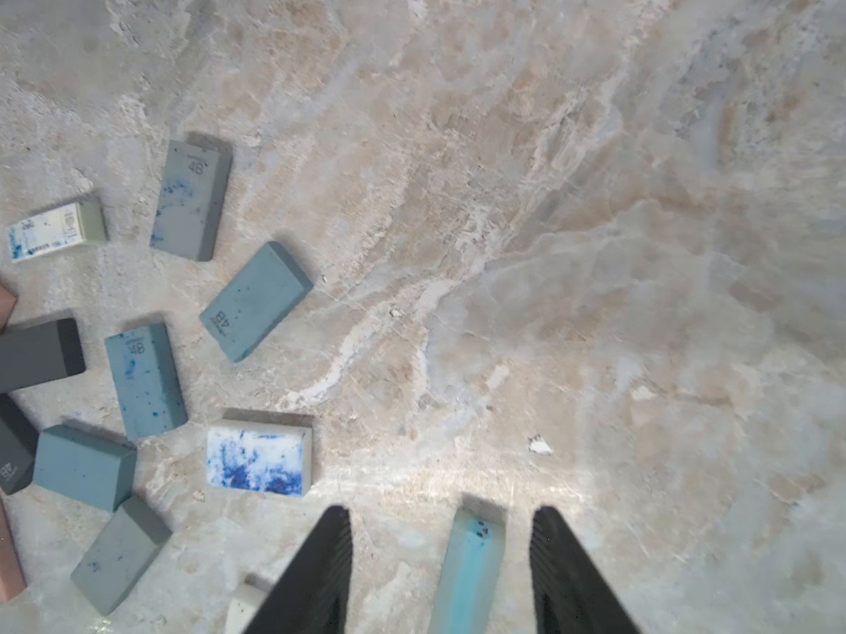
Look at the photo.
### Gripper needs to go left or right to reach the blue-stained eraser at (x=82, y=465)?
left

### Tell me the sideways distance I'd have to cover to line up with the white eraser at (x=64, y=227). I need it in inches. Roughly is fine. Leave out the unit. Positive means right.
-7

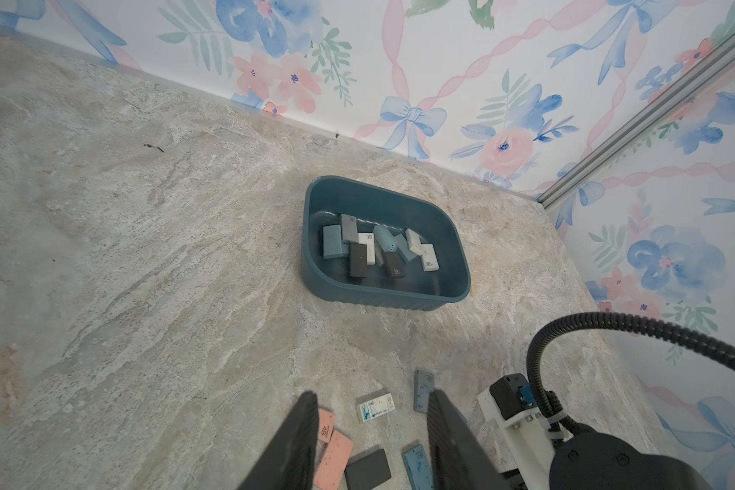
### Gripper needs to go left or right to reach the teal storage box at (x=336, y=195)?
left

